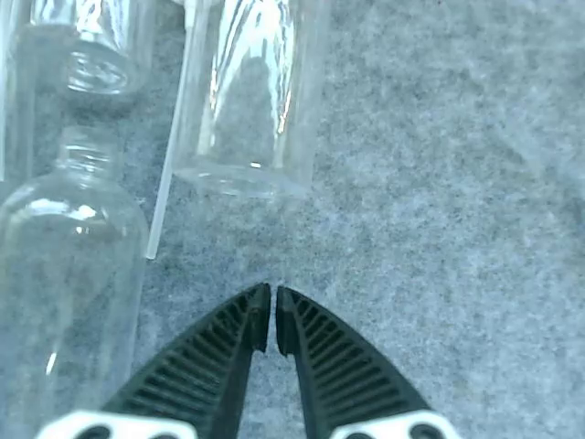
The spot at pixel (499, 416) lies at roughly 12.8 cm from the camera.
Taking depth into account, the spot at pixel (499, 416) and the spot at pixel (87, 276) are 14.2 cm apart.
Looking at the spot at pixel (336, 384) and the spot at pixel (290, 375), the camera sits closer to the spot at pixel (336, 384).
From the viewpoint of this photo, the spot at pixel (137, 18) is 15.5 cm away.
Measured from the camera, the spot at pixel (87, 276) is 14.3 cm away.
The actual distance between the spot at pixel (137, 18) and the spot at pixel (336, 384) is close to 14.6 cm.
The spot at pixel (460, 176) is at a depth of 13.9 cm.
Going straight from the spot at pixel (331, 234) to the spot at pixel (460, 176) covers 4.8 cm.
